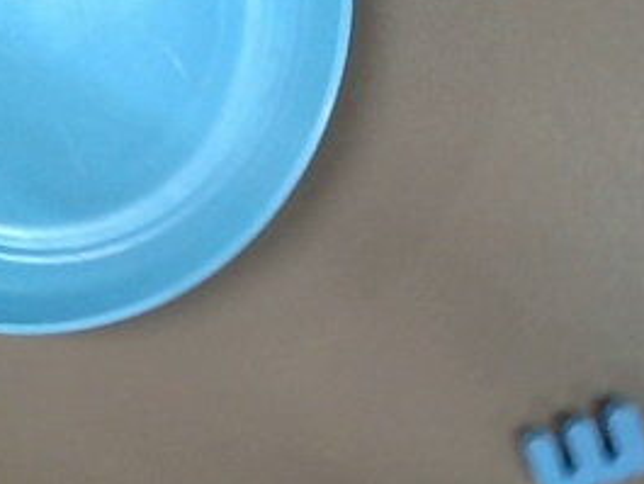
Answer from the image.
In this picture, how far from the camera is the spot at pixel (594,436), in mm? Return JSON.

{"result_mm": 308}

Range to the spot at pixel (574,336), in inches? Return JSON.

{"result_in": 12.0}

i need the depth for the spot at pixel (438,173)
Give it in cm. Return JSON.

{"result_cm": 29.5}

